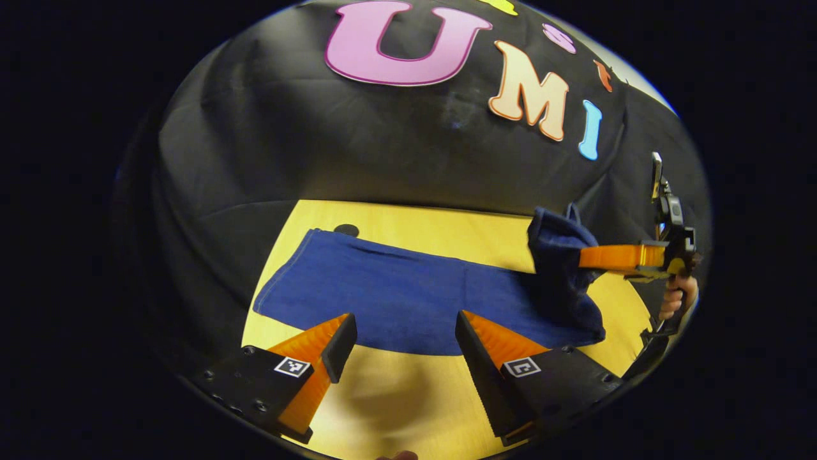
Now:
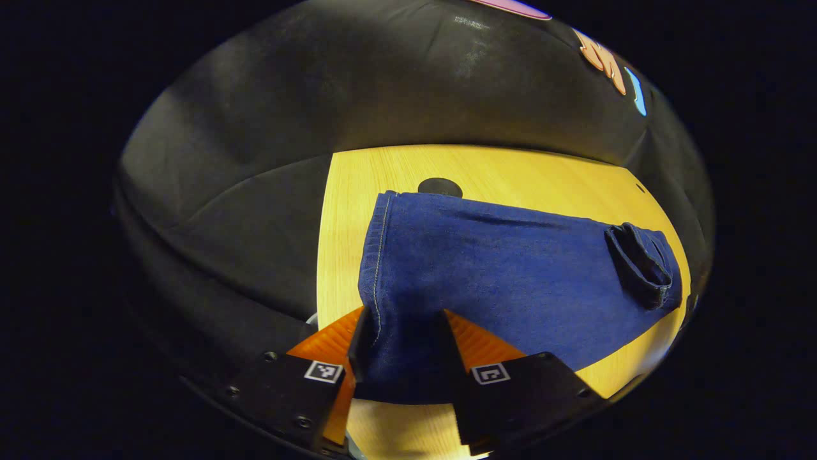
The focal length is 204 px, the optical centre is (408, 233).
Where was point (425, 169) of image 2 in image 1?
[346, 218]
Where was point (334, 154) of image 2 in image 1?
[300, 200]
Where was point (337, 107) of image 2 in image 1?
[305, 172]
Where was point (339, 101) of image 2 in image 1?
[306, 169]
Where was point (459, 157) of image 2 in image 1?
[374, 212]
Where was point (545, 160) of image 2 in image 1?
[447, 216]
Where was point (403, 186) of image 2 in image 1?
[327, 227]
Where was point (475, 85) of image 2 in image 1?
[387, 163]
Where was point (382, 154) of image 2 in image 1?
[327, 206]
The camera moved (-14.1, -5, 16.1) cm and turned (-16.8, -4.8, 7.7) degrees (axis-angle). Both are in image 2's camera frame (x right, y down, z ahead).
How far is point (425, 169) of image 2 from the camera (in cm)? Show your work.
Match in image 1: (346, 218)
Lens distortion: too large to triangulate
Depth ≈ 27.2 cm
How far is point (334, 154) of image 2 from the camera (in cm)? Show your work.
Match in image 1: (300, 200)
Lens distortion: too large to triangulate
Depth ≈ 30.1 cm
